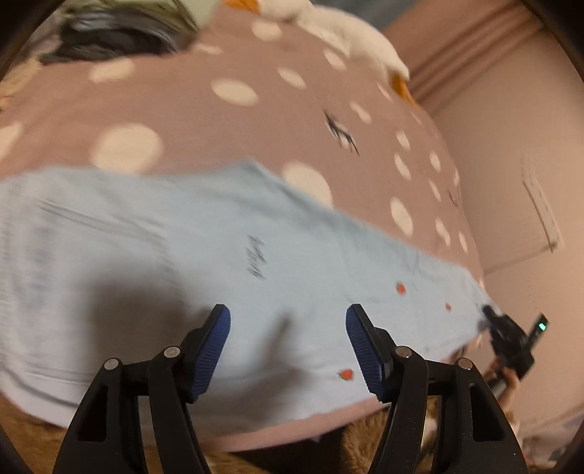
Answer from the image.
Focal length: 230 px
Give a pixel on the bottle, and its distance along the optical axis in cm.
I don't see the bottle anywhere in the frame.
